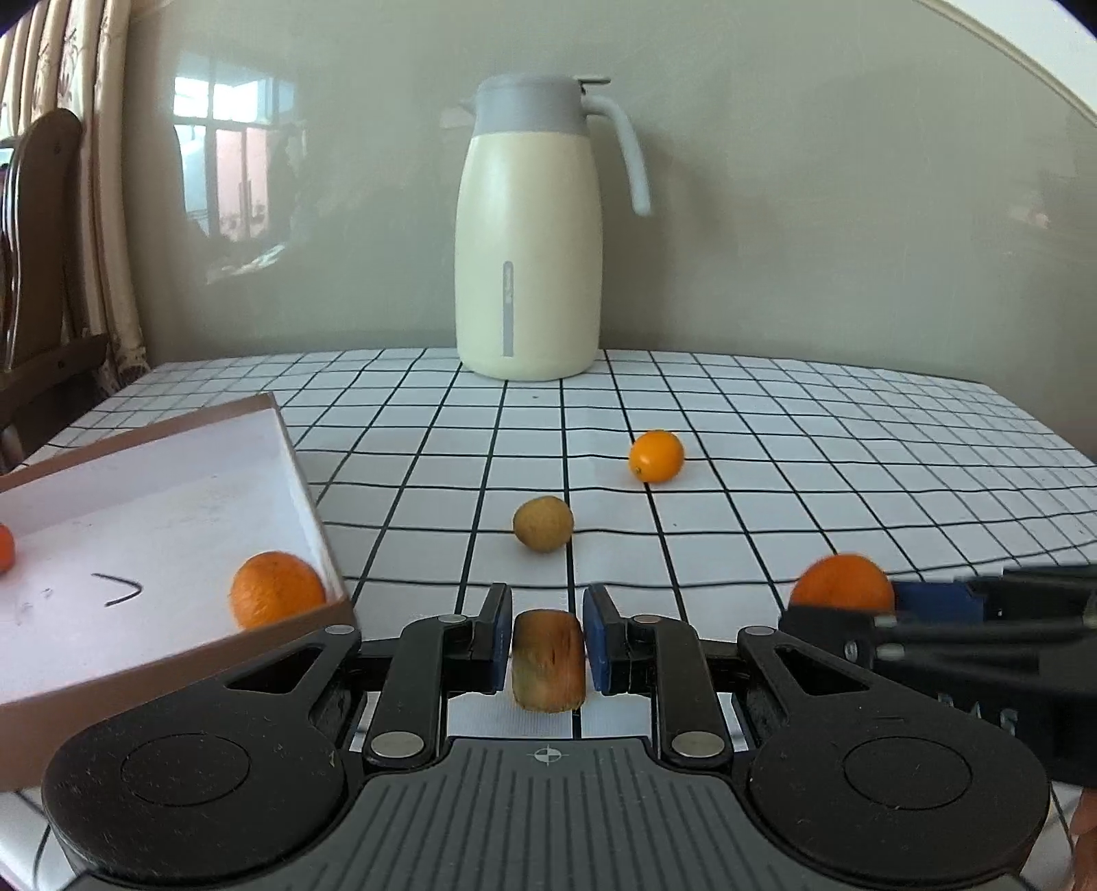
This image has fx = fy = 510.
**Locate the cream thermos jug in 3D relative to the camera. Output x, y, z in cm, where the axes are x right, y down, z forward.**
(-1.6, -18.2, 38.1)

